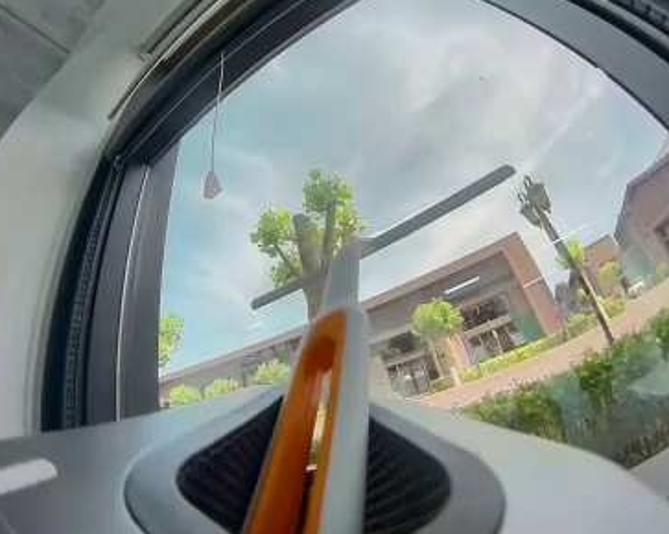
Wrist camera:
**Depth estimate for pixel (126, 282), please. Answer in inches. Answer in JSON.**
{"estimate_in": 19.0}

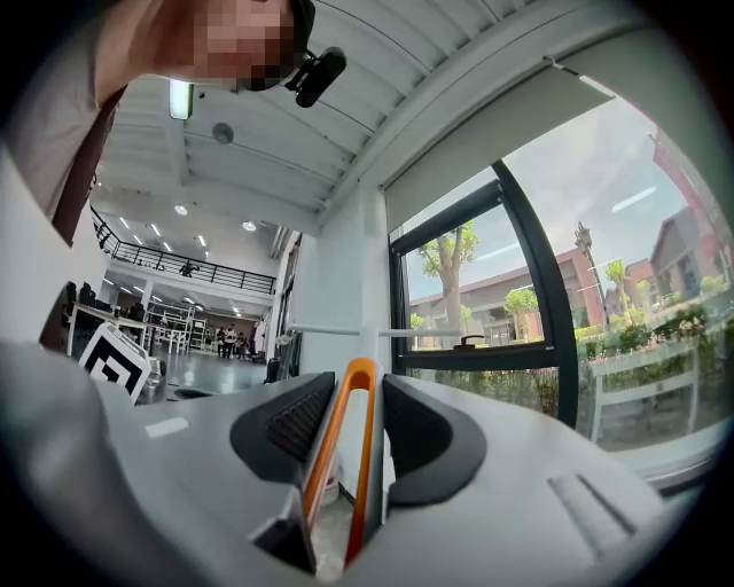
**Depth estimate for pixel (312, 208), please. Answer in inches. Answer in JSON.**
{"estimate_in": 91.7}

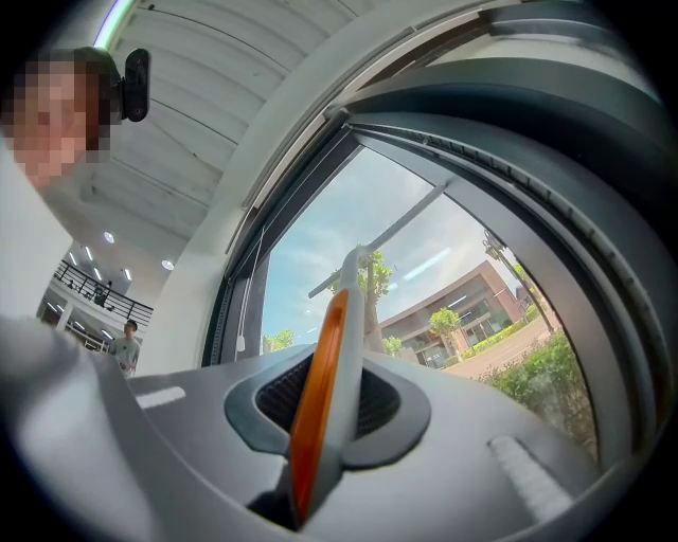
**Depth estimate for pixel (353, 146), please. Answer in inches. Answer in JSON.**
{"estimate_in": 15.5}

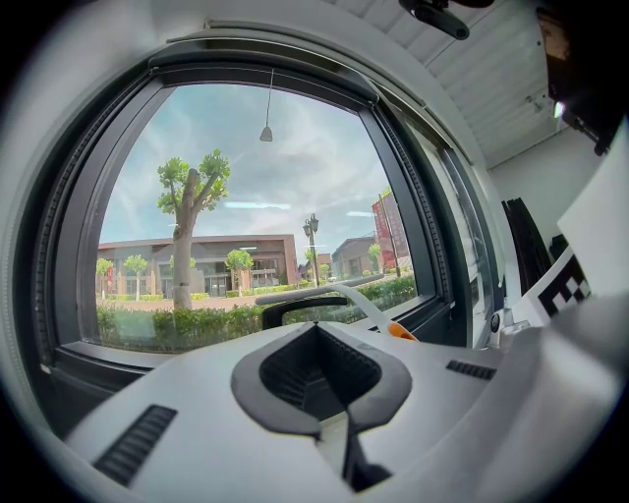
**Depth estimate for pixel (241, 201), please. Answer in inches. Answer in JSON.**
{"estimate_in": 10.7}

